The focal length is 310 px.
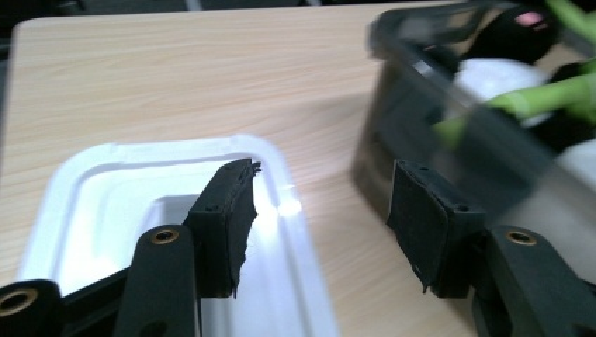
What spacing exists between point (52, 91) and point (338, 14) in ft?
1.279

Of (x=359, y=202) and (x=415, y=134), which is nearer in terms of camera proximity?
(x=415, y=134)

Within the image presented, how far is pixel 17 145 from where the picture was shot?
23.5 cm

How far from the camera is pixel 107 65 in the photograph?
312 mm

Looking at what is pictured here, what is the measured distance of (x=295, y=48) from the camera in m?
0.391

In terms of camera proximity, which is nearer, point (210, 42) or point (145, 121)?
point (145, 121)

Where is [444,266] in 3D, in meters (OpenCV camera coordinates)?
(0.036, 0.024, 0.075)

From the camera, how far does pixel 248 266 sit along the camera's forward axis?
0.202 metres

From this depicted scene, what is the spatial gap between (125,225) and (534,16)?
317mm

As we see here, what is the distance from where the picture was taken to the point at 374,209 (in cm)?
25.0

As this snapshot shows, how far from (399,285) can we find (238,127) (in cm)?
19.0

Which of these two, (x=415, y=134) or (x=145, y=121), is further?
(x=145, y=121)

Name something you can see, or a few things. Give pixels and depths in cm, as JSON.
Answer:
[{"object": "container wall", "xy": [422, 90], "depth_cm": 16.7}]

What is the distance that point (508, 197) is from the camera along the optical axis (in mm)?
148

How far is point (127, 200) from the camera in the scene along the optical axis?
8.64 inches

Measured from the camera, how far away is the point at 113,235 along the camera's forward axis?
20.2 cm

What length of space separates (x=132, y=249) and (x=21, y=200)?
0.088 m

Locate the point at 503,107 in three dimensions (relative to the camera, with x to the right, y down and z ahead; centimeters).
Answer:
(11.0, -3.3, 16.2)
